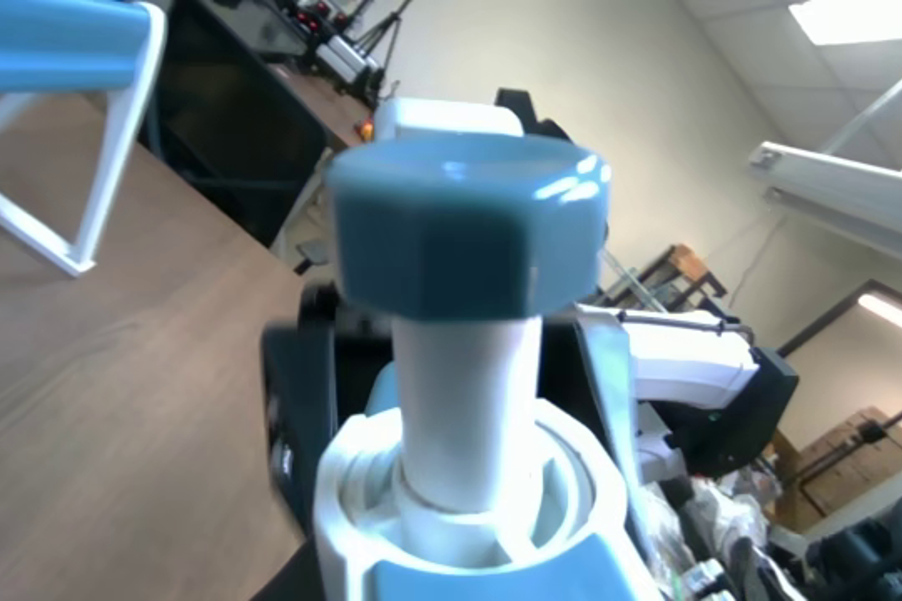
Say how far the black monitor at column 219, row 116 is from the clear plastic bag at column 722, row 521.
1.400 metres

